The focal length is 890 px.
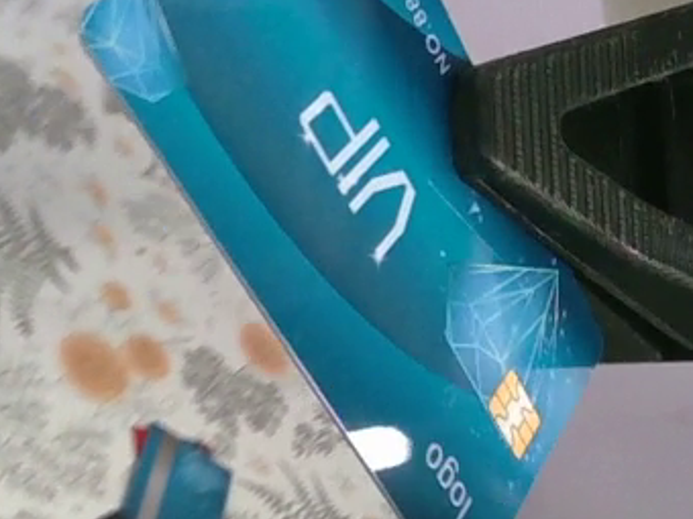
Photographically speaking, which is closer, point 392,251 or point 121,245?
point 392,251

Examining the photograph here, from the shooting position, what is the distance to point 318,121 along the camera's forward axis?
10.4 centimetres

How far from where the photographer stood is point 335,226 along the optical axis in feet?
0.34

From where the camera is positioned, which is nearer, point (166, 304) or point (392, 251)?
point (392, 251)

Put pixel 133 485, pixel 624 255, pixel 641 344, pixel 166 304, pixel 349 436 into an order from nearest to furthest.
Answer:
pixel 349 436 → pixel 624 255 → pixel 641 344 → pixel 133 485 → pixel 166 304

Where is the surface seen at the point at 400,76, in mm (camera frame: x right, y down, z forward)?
(7, -23, 116)

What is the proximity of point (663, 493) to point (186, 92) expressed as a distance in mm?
670

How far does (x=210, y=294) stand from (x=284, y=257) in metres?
0.47

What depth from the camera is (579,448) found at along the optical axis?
70.4 centimetres

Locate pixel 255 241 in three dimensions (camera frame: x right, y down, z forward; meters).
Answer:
(-0.010, -0.002, 0.096)

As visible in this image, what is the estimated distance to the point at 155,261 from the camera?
0.54 metres

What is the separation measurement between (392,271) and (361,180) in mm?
12

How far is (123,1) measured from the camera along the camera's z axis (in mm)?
86

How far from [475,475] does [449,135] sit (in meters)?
0.05

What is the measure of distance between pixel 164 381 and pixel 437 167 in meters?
0.39

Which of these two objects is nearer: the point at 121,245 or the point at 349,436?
the point at 349,436

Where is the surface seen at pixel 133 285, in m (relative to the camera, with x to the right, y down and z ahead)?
(-0.125, 0.016, 0.511)

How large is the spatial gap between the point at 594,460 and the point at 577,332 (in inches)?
23.57

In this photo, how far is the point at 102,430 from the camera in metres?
0.42

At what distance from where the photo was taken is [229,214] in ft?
0.31

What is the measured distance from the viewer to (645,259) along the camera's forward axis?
0.443ft

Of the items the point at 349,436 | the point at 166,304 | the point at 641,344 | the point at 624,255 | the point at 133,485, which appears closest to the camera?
the point at 349,436

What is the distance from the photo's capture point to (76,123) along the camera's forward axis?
0.56 meters
